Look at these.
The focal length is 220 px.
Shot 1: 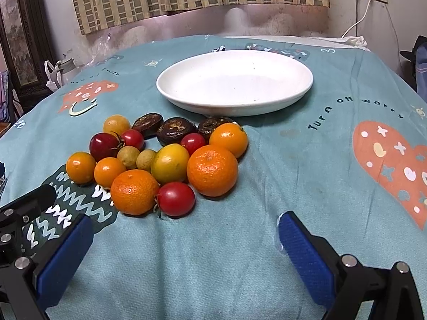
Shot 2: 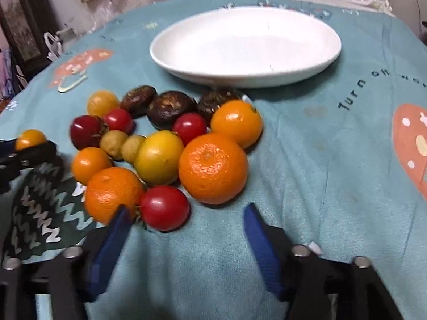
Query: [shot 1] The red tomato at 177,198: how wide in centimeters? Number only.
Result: 3.1
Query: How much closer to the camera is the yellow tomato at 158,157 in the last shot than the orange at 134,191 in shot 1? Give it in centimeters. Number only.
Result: 3.0
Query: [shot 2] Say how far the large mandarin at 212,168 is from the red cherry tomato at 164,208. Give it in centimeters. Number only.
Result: 3.8
